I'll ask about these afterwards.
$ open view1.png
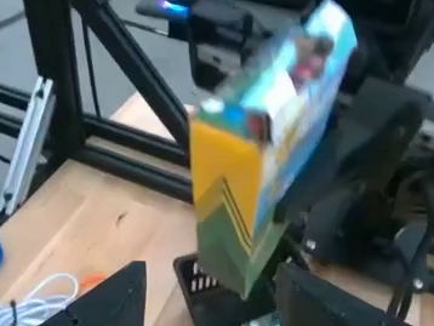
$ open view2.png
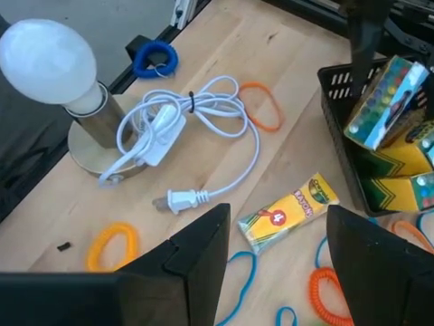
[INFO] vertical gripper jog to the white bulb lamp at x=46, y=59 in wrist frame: 0.054m up
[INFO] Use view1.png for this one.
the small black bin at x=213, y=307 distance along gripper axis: 0.219m
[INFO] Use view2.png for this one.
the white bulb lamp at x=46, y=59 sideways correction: 0.151m to the left
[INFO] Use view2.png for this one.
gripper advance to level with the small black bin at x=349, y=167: 0.155m
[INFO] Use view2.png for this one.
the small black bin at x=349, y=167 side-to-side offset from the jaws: 0.075m to the right
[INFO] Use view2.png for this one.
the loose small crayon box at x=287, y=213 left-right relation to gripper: Right
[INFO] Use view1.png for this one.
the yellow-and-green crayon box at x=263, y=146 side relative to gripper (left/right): Right
